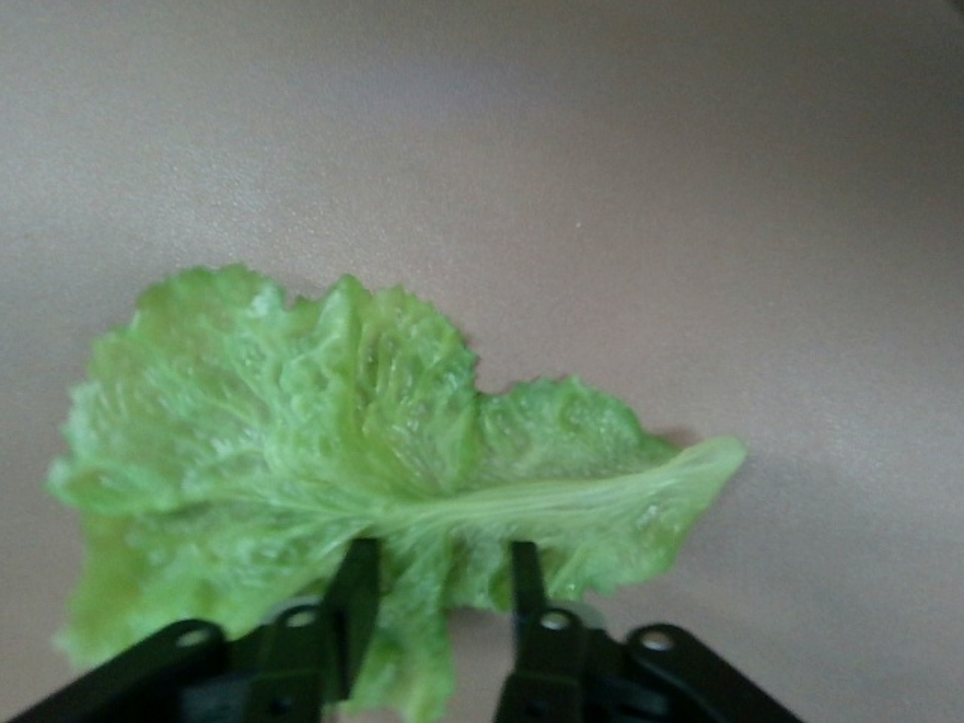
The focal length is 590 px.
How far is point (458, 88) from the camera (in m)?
0.165
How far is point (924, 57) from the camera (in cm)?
16.6
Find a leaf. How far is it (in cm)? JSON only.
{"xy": [348, 437], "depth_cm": 14.3}
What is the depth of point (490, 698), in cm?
16.2
